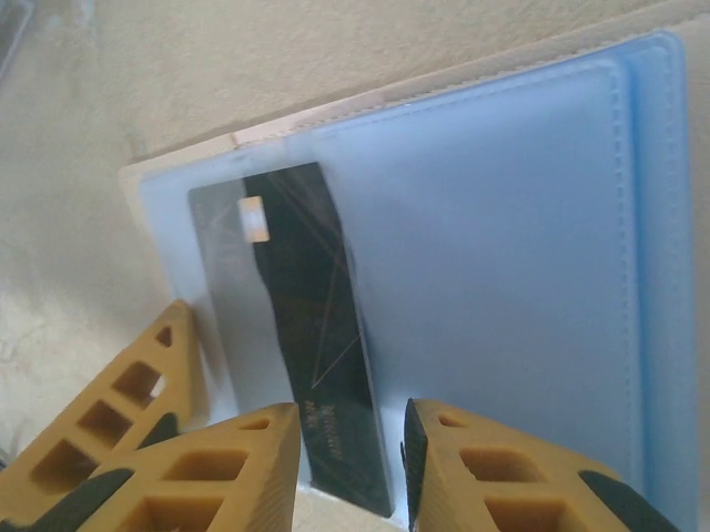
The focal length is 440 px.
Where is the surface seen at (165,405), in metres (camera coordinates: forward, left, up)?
(0.111, 0.048, -0.036)

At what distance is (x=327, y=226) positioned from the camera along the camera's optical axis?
104 mm

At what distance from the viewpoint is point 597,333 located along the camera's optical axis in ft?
0.255

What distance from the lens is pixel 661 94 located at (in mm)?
63

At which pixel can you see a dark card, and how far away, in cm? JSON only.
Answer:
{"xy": [333, 333], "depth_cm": 11.2}

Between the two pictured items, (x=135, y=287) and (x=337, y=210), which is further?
(x=135, y=287)

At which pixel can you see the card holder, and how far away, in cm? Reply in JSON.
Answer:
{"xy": [499, 277], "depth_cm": 8.5}

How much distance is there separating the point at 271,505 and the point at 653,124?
0.268 ft

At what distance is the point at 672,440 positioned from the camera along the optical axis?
0.077 metres

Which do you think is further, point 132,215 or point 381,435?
point 132,215

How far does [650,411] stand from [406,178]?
2.45 inches

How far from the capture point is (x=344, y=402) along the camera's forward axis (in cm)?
11.7

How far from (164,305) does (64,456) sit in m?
0.065

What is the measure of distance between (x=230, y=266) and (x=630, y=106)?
10.2 cm

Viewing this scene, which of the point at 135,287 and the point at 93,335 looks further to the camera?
the point at 93,335

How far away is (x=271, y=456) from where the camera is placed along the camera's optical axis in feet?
0.224

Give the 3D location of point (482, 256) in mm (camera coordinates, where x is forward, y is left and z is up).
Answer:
(85, -25, 1)

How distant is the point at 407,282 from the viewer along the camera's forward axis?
0.317 ft

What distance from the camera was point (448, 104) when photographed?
0.081m
